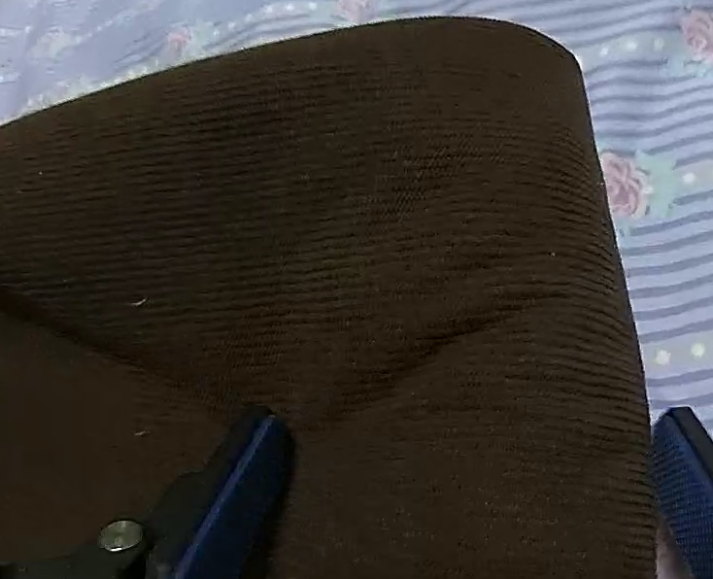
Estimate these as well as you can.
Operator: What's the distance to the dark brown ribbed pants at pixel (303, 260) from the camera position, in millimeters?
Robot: 127
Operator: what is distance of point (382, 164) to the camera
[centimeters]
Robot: 12.2
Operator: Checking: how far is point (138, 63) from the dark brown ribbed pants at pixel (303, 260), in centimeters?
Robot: 19.3
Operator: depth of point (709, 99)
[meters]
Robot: 0.144
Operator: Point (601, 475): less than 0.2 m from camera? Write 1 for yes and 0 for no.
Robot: 1
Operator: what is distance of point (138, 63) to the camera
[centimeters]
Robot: 26.1
